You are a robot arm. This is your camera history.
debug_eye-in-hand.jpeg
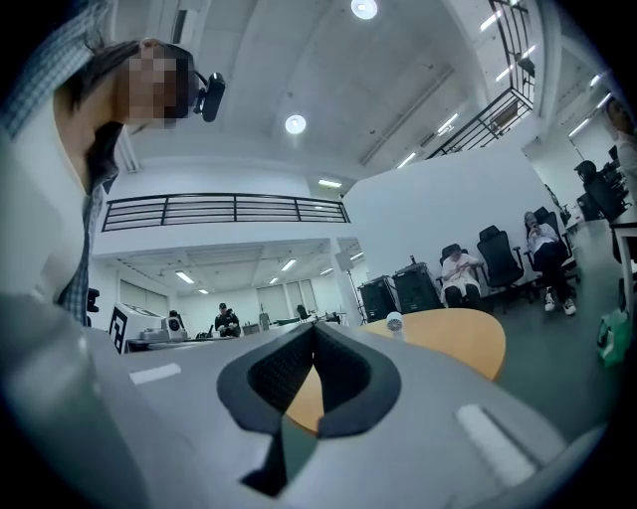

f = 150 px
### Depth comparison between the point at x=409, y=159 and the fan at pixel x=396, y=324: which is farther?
the point at x=409, y=159

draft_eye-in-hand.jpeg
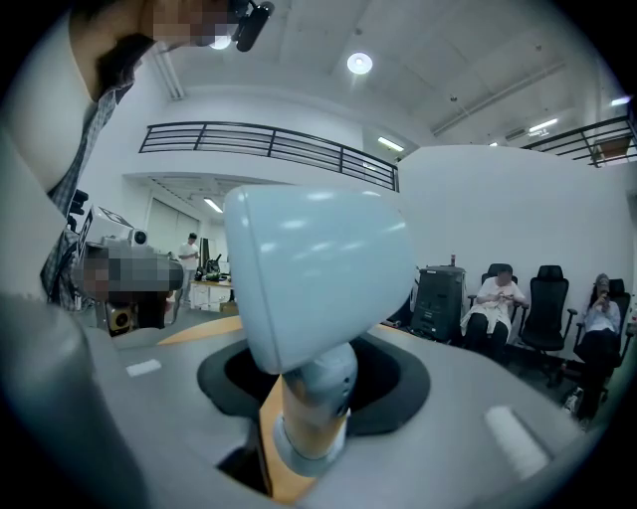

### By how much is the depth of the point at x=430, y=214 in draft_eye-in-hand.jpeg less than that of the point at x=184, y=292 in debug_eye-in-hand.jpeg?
2.52m

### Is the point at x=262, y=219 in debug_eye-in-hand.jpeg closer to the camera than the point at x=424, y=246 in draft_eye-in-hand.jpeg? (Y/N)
N

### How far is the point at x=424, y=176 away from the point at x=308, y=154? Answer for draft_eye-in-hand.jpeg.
2.21m

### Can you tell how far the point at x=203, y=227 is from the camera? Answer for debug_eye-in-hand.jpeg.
2.21m

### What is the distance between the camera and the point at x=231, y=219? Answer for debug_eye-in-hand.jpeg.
2.65m

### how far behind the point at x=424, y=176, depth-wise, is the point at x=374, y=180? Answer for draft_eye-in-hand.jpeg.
0.68m

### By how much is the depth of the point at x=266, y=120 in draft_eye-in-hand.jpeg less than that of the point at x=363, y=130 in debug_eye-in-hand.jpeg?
1.64m

